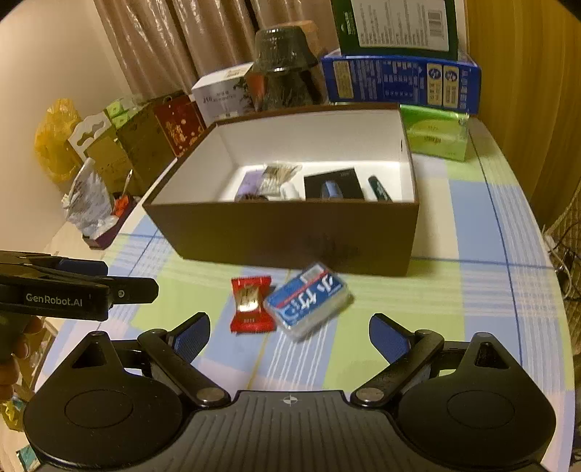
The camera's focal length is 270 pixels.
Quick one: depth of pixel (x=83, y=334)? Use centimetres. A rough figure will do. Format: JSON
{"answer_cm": 35}
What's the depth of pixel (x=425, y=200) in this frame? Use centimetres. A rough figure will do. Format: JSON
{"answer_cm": 38}
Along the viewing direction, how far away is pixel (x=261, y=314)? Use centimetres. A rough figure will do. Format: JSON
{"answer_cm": 30}
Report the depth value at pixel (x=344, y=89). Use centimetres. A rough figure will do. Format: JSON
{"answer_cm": 42}
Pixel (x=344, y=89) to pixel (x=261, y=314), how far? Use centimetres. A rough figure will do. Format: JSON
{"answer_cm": 40}
